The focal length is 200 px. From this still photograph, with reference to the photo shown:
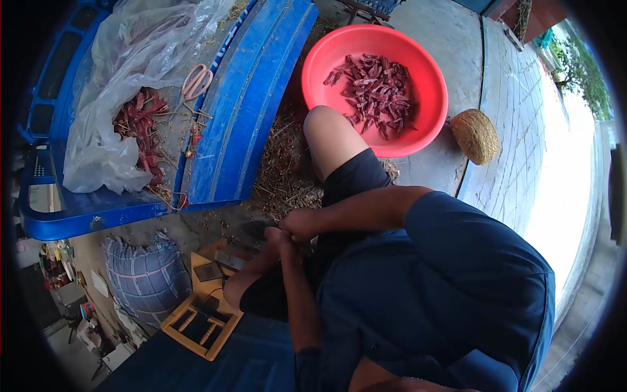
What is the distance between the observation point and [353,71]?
862 millimetres

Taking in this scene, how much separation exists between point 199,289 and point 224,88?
0.857 m

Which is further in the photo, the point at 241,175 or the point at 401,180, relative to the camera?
the point at 401,180

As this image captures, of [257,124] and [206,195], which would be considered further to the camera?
[257,124]

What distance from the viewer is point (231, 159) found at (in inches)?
21.52

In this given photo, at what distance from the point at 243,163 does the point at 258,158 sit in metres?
0.075

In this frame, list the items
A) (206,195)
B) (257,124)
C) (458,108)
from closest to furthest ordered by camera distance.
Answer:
(206,195), (257,124), (458,108)

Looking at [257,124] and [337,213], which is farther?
[257,124]

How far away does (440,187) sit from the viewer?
0.936 meters

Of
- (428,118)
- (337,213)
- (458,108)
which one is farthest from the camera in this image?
(458,108)

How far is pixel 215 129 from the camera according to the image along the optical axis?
443 millimetres

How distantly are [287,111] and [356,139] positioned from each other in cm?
58.4

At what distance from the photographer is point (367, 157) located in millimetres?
451

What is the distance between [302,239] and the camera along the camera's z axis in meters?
0.518

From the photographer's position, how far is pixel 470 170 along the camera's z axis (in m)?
0.909

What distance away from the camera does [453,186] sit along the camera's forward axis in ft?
3.043

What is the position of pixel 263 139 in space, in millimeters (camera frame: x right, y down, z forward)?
(-193, -190, 663)

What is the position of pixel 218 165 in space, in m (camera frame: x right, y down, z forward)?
(-0.279, -0.079, 0.508)

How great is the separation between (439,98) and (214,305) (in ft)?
4.618

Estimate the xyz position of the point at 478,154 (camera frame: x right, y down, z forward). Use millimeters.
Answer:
(756, -188, 706)

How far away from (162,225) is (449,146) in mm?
1890

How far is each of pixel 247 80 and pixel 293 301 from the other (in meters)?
0.615

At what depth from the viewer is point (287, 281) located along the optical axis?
0.487 metres
